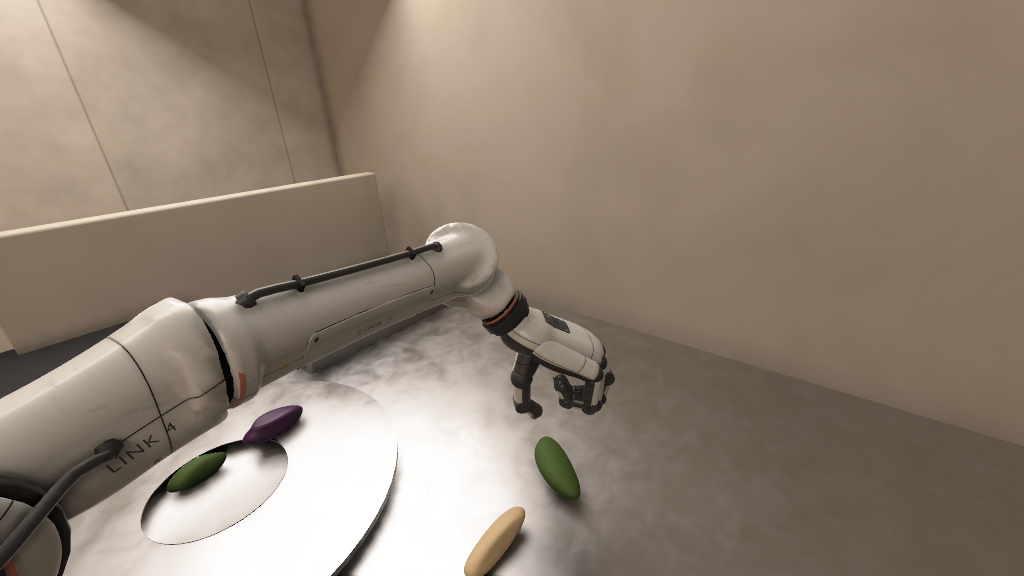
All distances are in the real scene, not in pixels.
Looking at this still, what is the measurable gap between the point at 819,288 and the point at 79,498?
3.850 ft

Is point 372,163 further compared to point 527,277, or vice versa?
point 372,163

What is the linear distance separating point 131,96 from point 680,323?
195.8 cm

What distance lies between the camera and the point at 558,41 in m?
1.113

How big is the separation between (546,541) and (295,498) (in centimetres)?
39.0

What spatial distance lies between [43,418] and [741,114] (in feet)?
3.670

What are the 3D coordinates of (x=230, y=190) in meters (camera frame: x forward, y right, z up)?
(1.689, -1.164, 0.403)

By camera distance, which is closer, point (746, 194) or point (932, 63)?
point (932, 63)

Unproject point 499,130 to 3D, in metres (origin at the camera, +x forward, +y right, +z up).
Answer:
(1.339, -0.041, 0.516)

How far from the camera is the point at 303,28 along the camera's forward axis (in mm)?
1764

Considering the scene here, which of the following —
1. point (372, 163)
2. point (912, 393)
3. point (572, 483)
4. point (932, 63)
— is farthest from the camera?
point (372, 163)

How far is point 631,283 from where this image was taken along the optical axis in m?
1.227

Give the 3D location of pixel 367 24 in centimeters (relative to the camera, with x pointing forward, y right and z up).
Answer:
(155.6, -55.0, 100.4)

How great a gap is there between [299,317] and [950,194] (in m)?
1.079

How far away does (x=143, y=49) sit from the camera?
1.400 meters

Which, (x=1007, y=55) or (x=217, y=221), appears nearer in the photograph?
(x=1007, y=55)

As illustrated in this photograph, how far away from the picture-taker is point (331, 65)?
1784 mm

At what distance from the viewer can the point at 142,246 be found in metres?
1.117

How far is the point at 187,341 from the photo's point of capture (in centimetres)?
23.6

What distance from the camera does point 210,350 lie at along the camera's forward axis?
243 millimetres

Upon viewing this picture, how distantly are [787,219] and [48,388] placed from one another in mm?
1135

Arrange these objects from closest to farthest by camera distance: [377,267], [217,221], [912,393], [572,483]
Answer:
1. [377,267]
2. [572,483]
3. [912,393]
4. [217,221]

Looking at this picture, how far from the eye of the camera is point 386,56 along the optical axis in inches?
61.05
